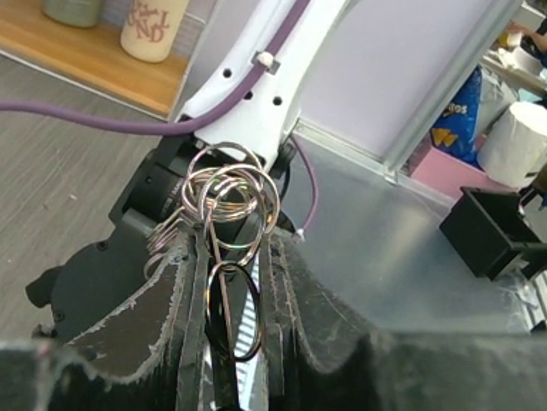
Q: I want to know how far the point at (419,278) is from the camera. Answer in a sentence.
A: In camera coordinates, the point at (419,278) has a depth of 76.3 centimetres.
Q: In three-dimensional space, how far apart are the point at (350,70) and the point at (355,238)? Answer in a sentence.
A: In the real scene, the point at (350,70) and the point at (355,238) are separated by 28.2 centimetres, point to point.
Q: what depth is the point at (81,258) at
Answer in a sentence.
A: The camera sees the point at (81,258) at a depth of 24.2 centimetres.
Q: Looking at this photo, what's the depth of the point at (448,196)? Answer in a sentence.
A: Looking through the camera, the point at (448,196) is about 96.3 centimetres away.
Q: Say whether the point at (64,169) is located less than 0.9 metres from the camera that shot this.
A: Yes.
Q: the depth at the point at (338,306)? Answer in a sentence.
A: Seen from the camera, the point at (338,306) lies at a depth of 9.3 centimetres.
